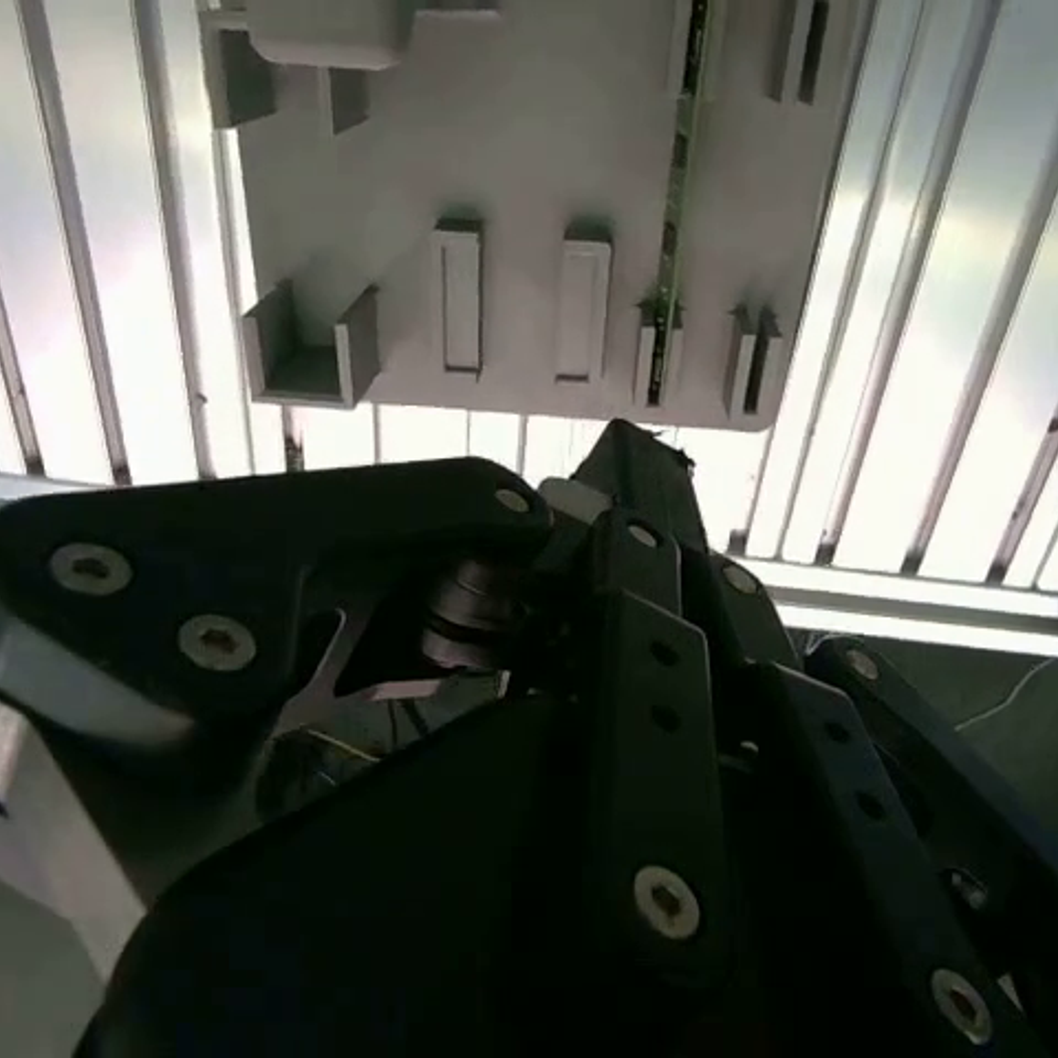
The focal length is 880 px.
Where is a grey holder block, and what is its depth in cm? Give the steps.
Location: (289, 373)
Edge pixels: (244, 340), (378, 347)
Size in the image = √((378 − 244)² + (347 − 340)²) = 134 px
Real size ≈ 4.8 cm
Depth = focal length × real size / size in the image = 880 × 4.8 / 134 = 31.5 cm
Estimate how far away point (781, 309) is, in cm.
33.0
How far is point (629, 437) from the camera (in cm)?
16.7
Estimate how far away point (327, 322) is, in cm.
34.0
